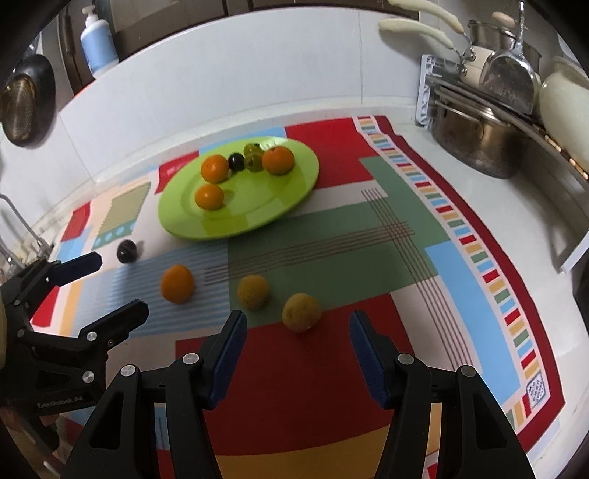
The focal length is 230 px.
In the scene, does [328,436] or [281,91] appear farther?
[281,91]

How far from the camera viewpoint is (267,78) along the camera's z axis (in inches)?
11.51

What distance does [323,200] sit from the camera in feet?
0.817

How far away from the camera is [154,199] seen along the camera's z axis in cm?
30.5

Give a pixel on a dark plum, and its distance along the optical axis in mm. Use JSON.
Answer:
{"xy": [127, 251], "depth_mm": 214}

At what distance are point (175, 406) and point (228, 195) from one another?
0.838 feet

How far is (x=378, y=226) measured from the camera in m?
0.218

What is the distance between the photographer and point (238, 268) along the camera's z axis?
20.6 cm

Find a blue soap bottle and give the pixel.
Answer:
(97, 40)

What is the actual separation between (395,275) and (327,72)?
0.353m

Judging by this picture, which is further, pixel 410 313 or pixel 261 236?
pixel 261 236

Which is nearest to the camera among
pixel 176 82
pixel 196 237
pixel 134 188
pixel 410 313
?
pixel 410 313

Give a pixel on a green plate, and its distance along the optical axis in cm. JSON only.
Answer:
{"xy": [291, 195], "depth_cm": 23.5}

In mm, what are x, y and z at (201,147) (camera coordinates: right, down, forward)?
(-171, -189, 347)

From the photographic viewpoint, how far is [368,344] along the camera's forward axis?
0.086 meters

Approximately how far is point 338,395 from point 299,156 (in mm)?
274

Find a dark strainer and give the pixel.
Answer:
[25, 99]

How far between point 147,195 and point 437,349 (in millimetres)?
440

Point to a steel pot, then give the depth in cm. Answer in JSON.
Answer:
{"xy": [478, 147], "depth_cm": 24.4}

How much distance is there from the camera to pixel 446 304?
0.521 feet

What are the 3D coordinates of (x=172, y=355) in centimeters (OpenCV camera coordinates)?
(-10.7, 8.7, 15.8)

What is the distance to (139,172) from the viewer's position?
341 mm
